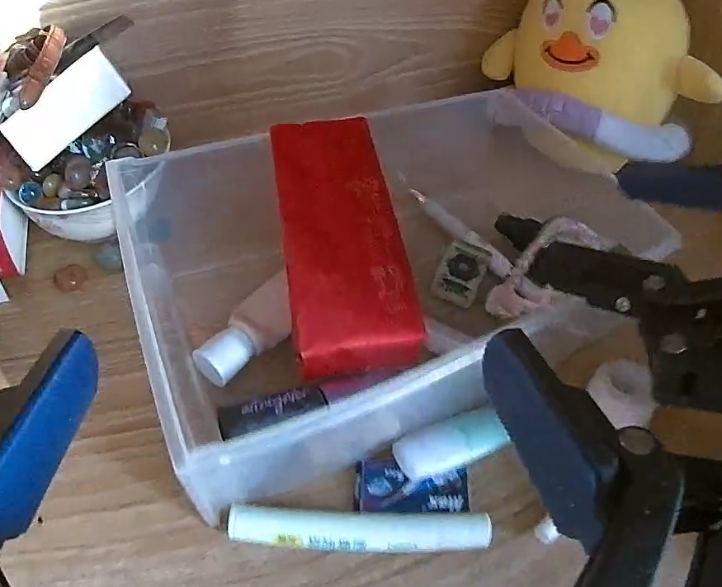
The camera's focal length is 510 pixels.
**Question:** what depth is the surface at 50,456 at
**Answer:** 8.1 cm

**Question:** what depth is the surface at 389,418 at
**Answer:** 19.0 cm

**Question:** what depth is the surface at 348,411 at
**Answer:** 16.0 cm

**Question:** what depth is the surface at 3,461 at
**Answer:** 6.6 cm

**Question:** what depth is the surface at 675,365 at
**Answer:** 12.1 cm

